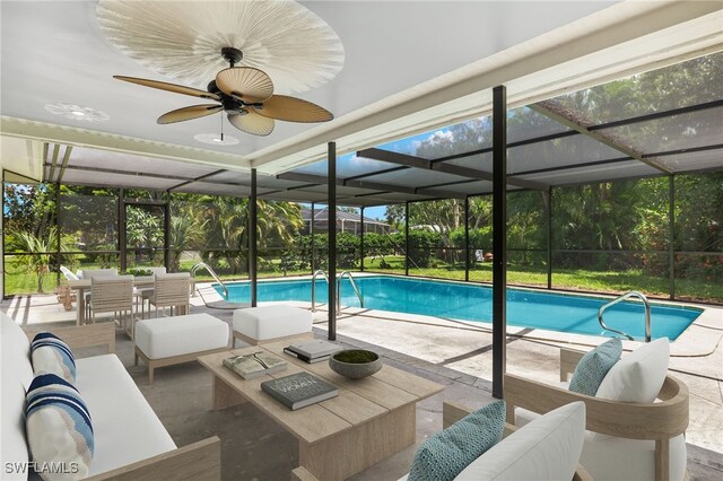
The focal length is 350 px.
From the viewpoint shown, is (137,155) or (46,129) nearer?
(46,129)

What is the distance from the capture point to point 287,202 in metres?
14.2

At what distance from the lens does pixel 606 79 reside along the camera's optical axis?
8.85 feet

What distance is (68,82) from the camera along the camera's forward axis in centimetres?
322

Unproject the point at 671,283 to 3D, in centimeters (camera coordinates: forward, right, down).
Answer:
(754, 659, 92)

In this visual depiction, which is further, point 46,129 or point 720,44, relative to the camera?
point 46,129

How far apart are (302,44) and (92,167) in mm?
6914

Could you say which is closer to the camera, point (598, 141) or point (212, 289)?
point (598, 141)

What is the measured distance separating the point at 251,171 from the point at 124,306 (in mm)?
3122

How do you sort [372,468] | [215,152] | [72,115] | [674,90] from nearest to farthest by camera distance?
[372,468]
[674,90]
[72,115]
[215,152]

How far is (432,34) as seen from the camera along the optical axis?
2395mm

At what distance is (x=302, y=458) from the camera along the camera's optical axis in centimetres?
171

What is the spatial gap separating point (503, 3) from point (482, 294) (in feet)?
28.2

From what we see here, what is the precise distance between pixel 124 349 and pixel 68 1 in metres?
3.52

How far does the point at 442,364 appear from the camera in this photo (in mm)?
3639

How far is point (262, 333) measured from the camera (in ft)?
12.2

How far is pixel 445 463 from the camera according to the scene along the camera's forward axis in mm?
884

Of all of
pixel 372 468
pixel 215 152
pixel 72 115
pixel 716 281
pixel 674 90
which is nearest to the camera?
pixel 372 468

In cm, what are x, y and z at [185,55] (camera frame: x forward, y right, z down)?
(227, -112, -118)

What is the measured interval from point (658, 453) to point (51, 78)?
4882 mm

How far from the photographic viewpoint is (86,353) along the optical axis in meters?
3.91

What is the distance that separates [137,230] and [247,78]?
31.4 ft

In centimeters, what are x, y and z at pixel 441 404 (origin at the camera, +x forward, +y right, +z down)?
(271, 61, 126)
